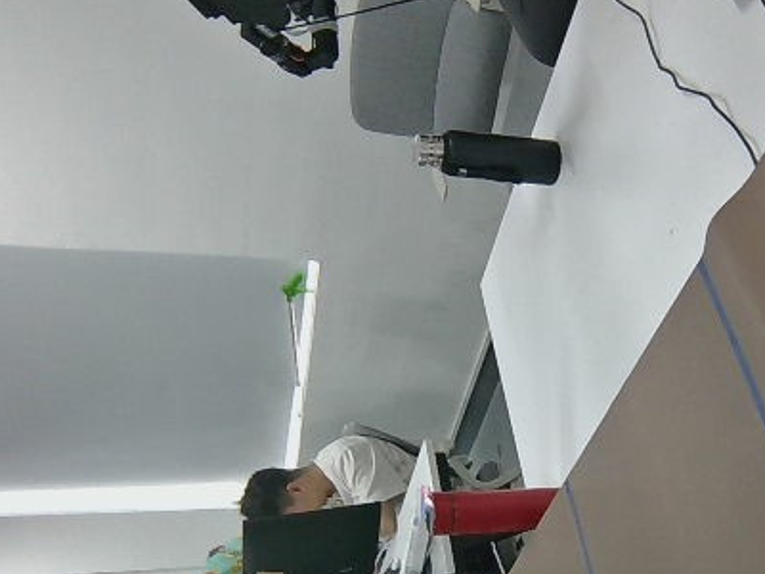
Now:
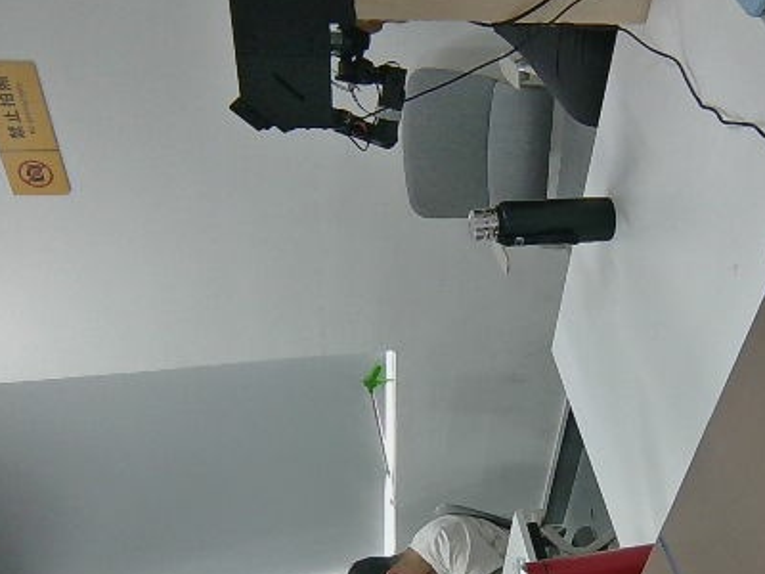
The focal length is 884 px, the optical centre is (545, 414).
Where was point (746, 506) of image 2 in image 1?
[652, 463]
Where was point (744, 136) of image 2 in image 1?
[697, 105]
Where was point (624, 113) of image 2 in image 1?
[582, 60]
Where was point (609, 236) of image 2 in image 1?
[552, 180]
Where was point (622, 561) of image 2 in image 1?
[526, 501]
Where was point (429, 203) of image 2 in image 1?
[371, 114]
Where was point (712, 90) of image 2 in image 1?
[672, 53]
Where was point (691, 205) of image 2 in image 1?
[637, 164]
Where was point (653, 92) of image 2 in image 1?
[614, 44]
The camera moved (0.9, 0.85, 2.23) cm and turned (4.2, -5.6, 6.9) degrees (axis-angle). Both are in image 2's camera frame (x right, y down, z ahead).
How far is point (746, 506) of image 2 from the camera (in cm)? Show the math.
In image 1: (652, 463)
Lens distortion: small
Corrected for the turn = (652, 463) rotated by (-4.2, 5.6, -6.9) degrees = (751, 511)
Shift in x = 751 - 746 = 5 px, too small to triangulate
Depth: about 86.6 cm
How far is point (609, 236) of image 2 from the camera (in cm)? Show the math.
In image 1: (552, 180)
Lens distortion: small
Corrected for the turn = (552, 180) rotated by (-4.2, 5.6, -6.9) degrees = (614, 243)
Shift in y = 243 - 236 = 7 px, too small to triangulate
Depth: about 141.2 cm
